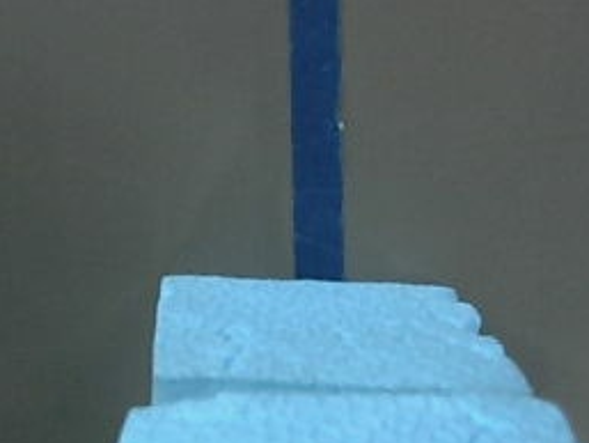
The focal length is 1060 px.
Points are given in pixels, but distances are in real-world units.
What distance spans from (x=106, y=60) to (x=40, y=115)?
1.7cm

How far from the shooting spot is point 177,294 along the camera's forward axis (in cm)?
20.0

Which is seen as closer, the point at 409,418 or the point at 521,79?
the point at 409,418

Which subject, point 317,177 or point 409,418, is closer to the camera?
point 409,418

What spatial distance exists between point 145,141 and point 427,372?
7.0 cm

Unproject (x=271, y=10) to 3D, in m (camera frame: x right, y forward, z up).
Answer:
(-0.004, 0.202, 0.040)

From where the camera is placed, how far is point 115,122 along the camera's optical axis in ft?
0.670

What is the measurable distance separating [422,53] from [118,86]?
0.059m

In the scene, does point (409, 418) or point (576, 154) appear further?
point (576, 154)

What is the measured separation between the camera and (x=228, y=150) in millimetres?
206

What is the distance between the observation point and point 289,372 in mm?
169

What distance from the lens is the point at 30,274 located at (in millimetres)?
209

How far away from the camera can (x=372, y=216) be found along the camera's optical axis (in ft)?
0.690

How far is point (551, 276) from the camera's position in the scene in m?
0.215

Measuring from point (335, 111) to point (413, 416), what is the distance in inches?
3.26

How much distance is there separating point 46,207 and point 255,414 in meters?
0.086

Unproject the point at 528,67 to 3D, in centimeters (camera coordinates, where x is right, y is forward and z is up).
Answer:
(4.5, 20.7, 3.0)

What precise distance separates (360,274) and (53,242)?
0.200ft

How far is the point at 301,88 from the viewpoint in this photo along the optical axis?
0.205m

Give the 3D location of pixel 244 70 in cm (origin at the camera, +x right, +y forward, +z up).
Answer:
(-1.0, 20.4, 2.9)

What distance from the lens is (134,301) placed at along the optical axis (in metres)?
0.211
